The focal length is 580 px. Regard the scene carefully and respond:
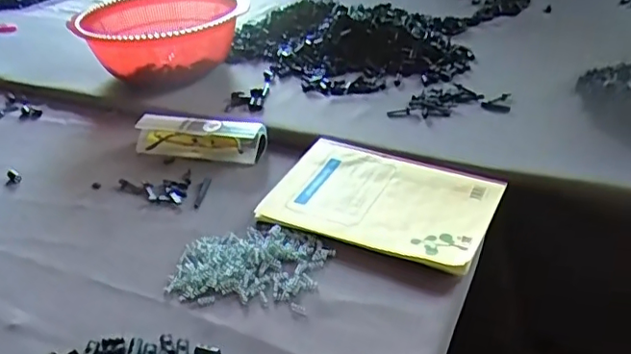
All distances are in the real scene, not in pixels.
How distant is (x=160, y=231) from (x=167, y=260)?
5.0 centimetres

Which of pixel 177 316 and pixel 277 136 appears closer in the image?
pixel 177 316

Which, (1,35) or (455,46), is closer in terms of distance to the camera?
(455,46)

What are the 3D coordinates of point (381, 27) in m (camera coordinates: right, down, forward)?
(0.097, -0.219, 0.846)

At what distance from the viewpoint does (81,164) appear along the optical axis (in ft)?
2.276

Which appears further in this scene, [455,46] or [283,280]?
[455,46]

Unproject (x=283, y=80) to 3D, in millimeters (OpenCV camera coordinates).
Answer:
(-46, -138, 822)

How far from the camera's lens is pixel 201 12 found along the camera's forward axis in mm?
930

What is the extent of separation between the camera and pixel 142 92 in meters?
0.818

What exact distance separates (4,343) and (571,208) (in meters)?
0.514

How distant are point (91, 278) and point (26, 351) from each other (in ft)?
0.281

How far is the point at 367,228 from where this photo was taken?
526 mm

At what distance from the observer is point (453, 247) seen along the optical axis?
0.490 metres

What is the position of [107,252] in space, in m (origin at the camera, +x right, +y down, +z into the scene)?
(-0.199, 0.072, 0.551)

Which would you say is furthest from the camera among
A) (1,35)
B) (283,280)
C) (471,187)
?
(1,35)

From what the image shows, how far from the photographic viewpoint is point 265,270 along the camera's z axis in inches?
19.61

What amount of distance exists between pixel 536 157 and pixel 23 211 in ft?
2.142

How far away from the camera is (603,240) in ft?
1.881

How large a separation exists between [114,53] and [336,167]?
1.240ft

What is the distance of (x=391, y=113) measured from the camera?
0.706 metres

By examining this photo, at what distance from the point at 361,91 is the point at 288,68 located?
147 mm

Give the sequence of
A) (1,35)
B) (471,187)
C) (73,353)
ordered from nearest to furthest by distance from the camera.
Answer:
(73,353) < (471,187) < (1,35)

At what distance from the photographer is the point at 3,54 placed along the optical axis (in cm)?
102.0
